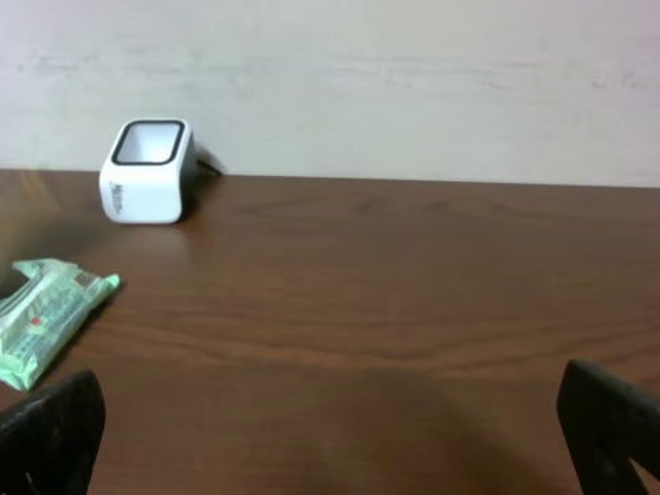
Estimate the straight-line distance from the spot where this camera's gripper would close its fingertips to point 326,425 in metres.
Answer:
0.198

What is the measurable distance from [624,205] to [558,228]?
12.1cm

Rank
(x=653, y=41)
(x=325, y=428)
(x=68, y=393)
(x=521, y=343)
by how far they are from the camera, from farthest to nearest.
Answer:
(x=653, y=41)
(x=521, y=343)
(x=325, y=428)
(x=68, y=393)

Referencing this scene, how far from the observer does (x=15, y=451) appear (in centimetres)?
6.6

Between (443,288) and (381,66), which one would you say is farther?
(381,66)

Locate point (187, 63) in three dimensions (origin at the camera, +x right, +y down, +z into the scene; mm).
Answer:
(-176, -227, 545)

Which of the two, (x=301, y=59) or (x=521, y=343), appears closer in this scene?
(x=521, y=343)

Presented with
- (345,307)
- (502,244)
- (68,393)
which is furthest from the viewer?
(502,244)

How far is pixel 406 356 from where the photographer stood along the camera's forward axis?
32.7cm

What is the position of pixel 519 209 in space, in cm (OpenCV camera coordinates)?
(22.3, -4.5, 52.9)

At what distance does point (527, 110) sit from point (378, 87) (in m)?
0.185

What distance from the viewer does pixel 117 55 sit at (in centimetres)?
54.5

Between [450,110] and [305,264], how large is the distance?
0.928 feet

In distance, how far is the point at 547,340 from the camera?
34.1cm

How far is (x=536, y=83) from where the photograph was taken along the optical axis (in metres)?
0.530

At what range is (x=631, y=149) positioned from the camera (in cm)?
56.4

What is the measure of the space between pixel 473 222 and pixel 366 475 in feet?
1.075

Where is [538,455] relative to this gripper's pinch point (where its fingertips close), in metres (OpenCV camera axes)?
(0.123, 0.087, 0.165)

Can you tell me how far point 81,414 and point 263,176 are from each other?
54.6 cm

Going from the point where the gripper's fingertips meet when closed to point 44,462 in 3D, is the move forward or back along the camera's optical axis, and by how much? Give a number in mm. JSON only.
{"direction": "back", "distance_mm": 22}

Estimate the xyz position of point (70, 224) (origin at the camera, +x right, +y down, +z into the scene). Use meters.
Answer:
(-0.293, -0.026, 0.497)

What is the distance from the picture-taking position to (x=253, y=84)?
1.816ft

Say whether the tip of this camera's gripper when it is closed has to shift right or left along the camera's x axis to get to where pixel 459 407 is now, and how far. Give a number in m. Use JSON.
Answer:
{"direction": "right", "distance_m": 0.085}

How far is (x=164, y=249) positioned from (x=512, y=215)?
38.6cm

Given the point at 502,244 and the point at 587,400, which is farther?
the point at 502,244

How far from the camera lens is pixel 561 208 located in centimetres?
53.2

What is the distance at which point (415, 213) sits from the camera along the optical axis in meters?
0.519
